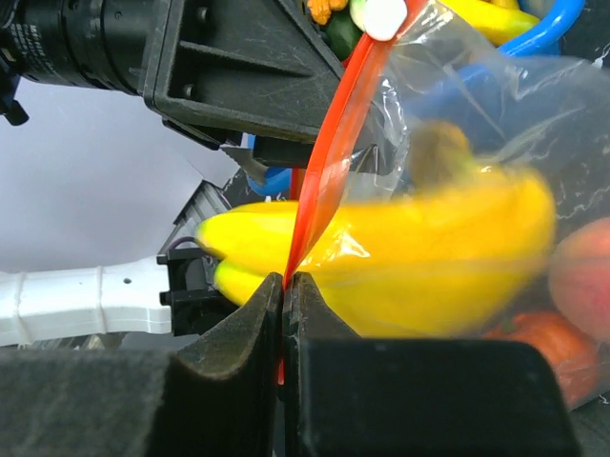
Tell me how far into the scene pixel <417, 254> sits, measured from the camera. (Unit: cm) Answer in a sentence.
Answer:
The distance from the camera to pixel <417, 254> is 16.0 cm.
Depth reading at pixel <117, 125> in cm? Answer in a sentence.
Answer:
The camera sees pixel <117, 125> at a depth of 60.4 cm.
What distance is pixel <514, 22> from the camera at in cm? Answer in a sentence.
Answer:
The camera's distance to pixel <514, 22> comes out to 34.7 cm.
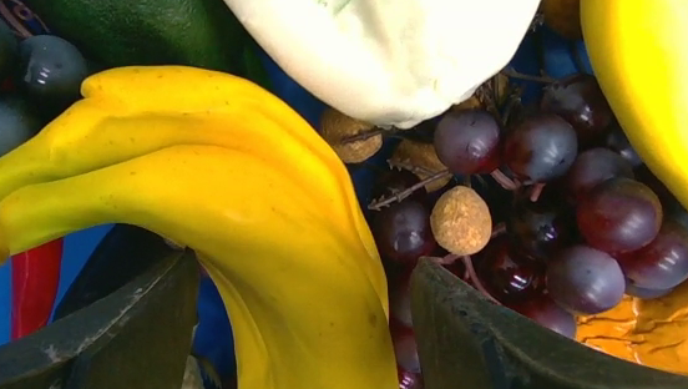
Tell me how far into the scene pixel <492, 125> sits, measured from the camera. (Unit: cm) Answer in a sentence.
Answer:
The distance from the camera to pixel <492, 125> is 16.2 cm.
Depth reading at pixel <10, 30> in cm? Answer in a sentence.
Answer:
The camera sees pixel <10, 30> at a depth of 12.2 cm.
What distance is pixel <122, 130> from the camera at in cm? Answer in a sentence.
Answer:
The camera's distance to pixel <122, 130> comes out to 11.5 cm.
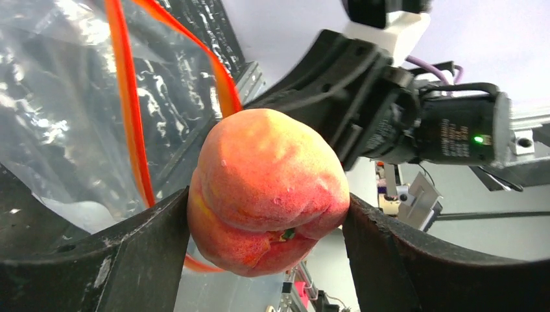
Tell me how far into the scene pixel <518, 241> sits, measured from the camera. (Unit: cm) Answer in a sentence.
Answer:
The distance from the camera to pixel <518, 241> is 259.1 cm.
Depth reading at pixel <370, 54> in cm? Answer in a sentence.
Answer:
The camera sees pixel <370, 54> at a depth of 17.6 cm.
What distance is pixel <163, 244> from the camera at in cm? Answer in a sentence.
Answer:
The camera's distance to pixel <163, 244> comes out to 10.1 cm.
